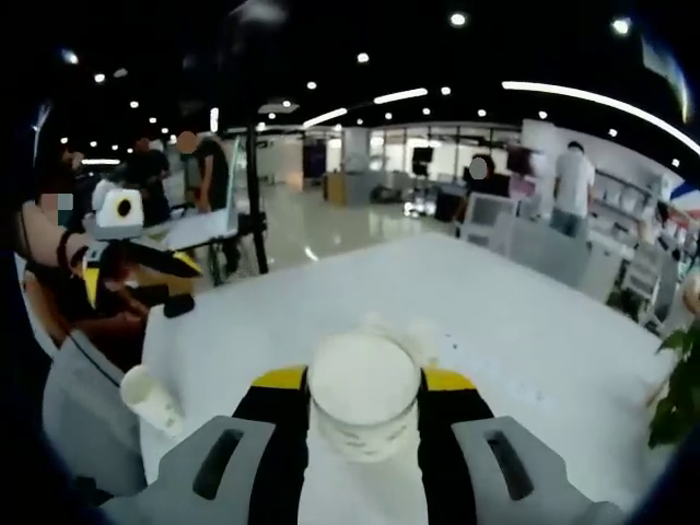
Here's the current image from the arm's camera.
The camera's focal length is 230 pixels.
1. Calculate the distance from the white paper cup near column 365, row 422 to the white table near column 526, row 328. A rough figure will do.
0.54 metres
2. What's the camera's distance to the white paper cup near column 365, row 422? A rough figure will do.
0.08 metres
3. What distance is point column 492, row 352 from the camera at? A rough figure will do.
0.38 metres
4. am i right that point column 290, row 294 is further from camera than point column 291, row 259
no
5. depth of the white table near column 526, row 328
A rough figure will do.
0.44 metres
